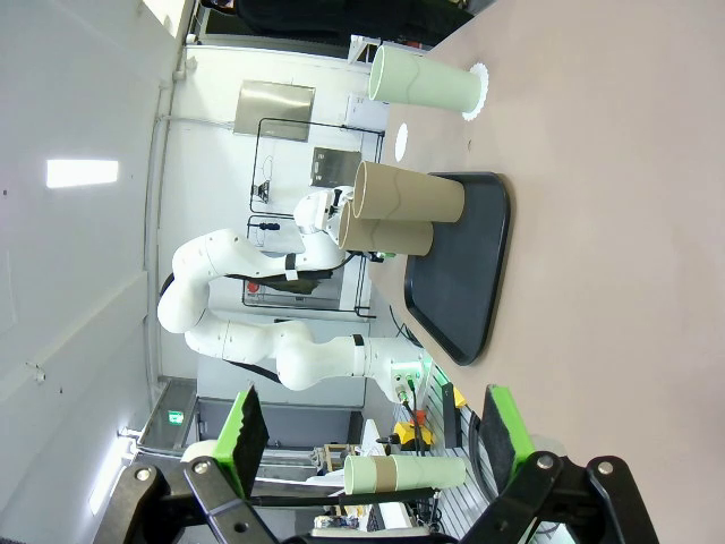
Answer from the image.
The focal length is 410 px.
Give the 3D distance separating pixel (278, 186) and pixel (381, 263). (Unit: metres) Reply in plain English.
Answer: Around 3.32 m, point to point.
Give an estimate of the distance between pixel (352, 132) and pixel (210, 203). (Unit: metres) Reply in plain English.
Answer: Straight line: 1.67 m.
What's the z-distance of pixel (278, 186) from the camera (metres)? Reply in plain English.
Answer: Looks like 4.11 m.
